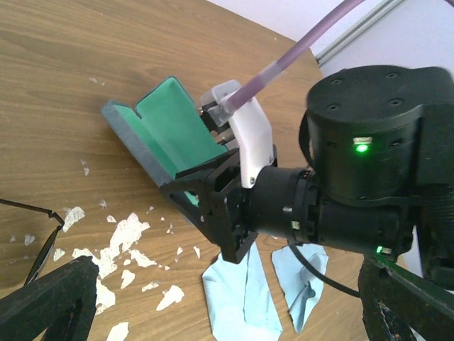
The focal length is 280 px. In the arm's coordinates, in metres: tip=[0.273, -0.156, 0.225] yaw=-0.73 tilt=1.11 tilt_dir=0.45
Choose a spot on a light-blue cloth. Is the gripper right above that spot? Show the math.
Light-blue cloth: at (242, 309)
Going straight down, the gripper lands at: (83, 312)
Offset right in the picture: about 0.181 m
Offset up in the picture: about 0.010 m
Picture right, in the arm's axes = (cos(yaw), sin(yaw)) = (cos(-0.73), sin(-0.73)) = (0.745, -0.667)
Picture up, in the arm's axes = (-sin(yaw), cos(yaw)) = (0.667, 0.745)
Move = offset right * picture right + offset up * picture up = 0.181 * (0.745, -0.667) + 0.010 * (0.667, 0.745) = (0.142, -0.113) m
Goal = tip + move = (0.273, -0.156) + (0.142, -0.113) = (0.415, -0.269) m
Length of the move = sqrt(0.142^2 + (-0.113)^2) = 0.181 m
Lined up (within 0.02 m)? 0.181 >= 0.02, so no
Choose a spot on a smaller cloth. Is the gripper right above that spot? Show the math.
Smaller cloth: at (301, 288)
Going straight down, the gripper lands at: (83, 312)
Offset right in the picture: about 0.296 m
Offset up in the picture: about 0.042 m
Picture right, in the arm's axes = (cos(yaw), sin(yaw)) = (cos(-0.73), sin(-0.73)) = (0.745, -0.667)
Picture up, in the arm's axes = (-sin(yaw), cos(yaw)) = (0.667, 0.745)
Move = offset right * picture right + offset up * picture up = 0.296 * (0.745, -0.667) + 0.042 * (0.667, 0.745) = (0.249, -0.166) m
Goal = tip + move = (0.273, -0.156) + (0.249, -0.166) = (0.522, -0.322) m
Length of the move = sqrt(0.249^2 + (-0.166)^2) = 0.299 m
Lined up (within 0.02 m)? 0.299 >= 0.02, so no
